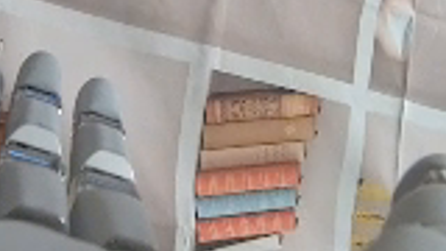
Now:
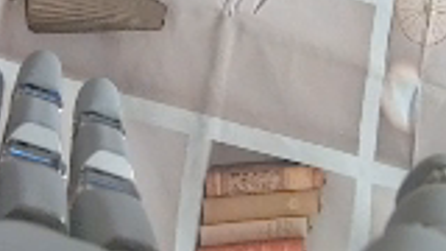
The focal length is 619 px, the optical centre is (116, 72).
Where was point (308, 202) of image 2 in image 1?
[303, 128]
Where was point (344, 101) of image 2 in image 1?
[340, 32]
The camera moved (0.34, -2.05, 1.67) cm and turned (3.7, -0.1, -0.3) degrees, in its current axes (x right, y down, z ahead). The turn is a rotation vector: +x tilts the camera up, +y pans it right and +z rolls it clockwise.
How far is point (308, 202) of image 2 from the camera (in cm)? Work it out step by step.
Match in image 1: (303, 128)
Lens distortion: small, but non-square pixels can throw off triangulation
Estimated depth ≈ 54.5 cm
